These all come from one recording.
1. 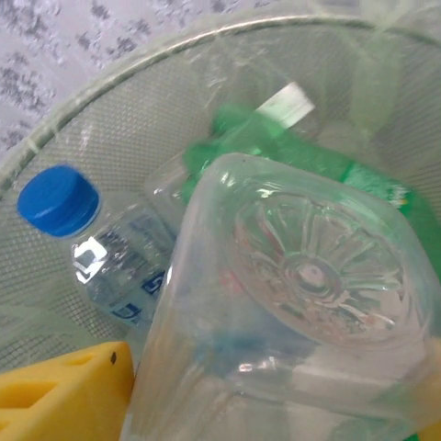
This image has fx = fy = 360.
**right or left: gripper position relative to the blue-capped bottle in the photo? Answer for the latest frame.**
right

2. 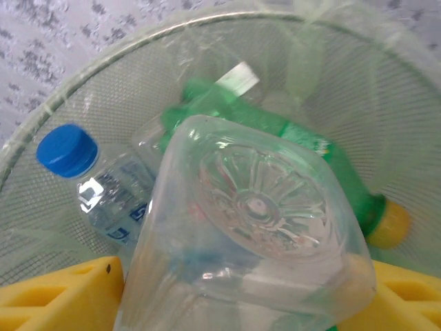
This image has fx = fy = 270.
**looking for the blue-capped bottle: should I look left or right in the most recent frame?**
left

